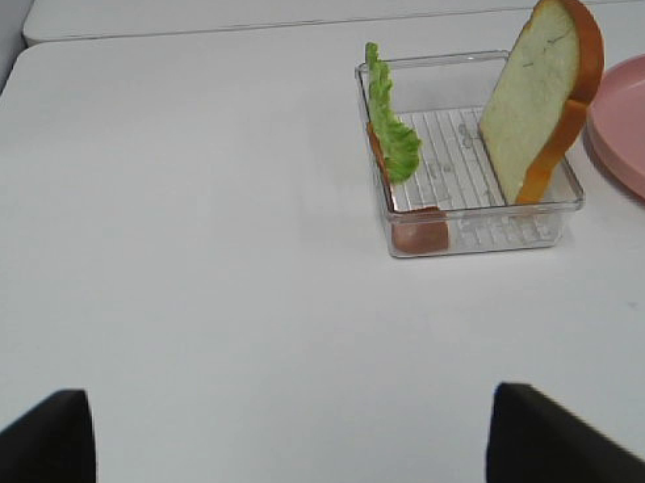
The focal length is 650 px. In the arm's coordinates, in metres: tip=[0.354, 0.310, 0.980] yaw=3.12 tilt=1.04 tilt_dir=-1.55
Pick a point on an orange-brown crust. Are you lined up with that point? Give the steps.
Orange-brown crust: pixel (590, 43)
Going straight down, the gripper lands: below the image
Error right in the image ≈ 0.182 m
Error up in the image ≈ 0.313 m
Image right, in the arm's axes = (cos(yaw), sin(yaw)) = (cos(3.12), sin(3.12)) = (-1.000, 0.022)
Image up, in the arm's axes = (-sin(yaw), cos(yaw)) = (-0.022, -1.000)
Move = error right × image right + error up × image up = 0.182 × (-1.000, 0.022) + 0.313 × (-0.022, -1.000) = (-0.189, -0.309) m
Goal = tip + move = (0.354, 0.310) + (-0.189, -0.309) = (0.165, 0.001) m
Distance to move = √((-0.189)² + (-0.309)²) = 0.362 m
Lined up (within 0.02 m)? 0.362 ≥ 0.02, so no
